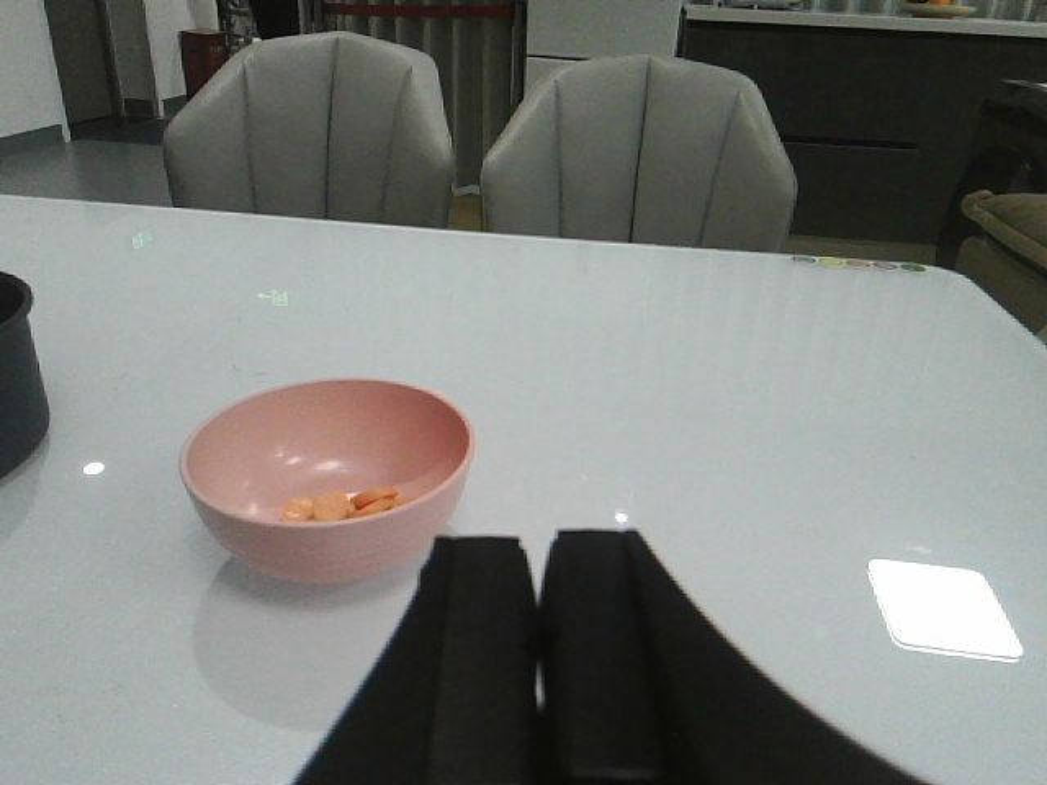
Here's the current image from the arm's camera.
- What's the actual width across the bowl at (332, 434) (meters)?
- 0.120 m wide.
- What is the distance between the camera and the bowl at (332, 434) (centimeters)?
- Estimated at 44.0 cm.
